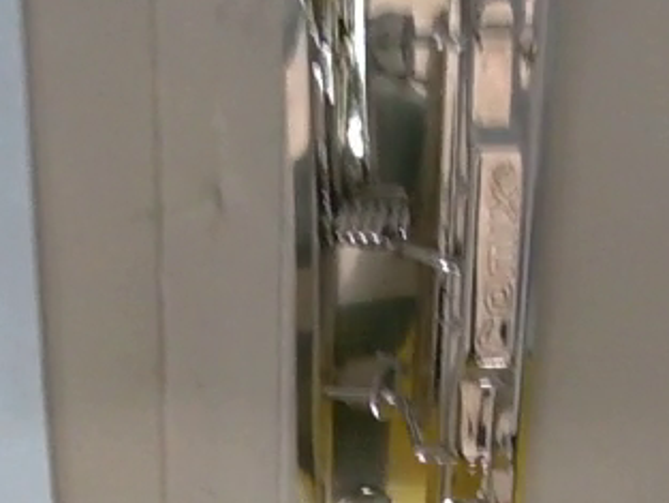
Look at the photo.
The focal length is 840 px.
camera-to-clip at (430,311) distance - 13 centimeters
range to the point at (353,486) - 13 centimeters
camera depth of the point at (204,249) - 13 centimeters
measured depth of the point at (499,133) - 12 centimeters
distance from camera to the point at (120,446) - 13 centimeters
3D dist the clip at (430,311) to the point at (627,257) - 3 centimeters
the point at (187,150) depth from viewpoint - 13 centimeters
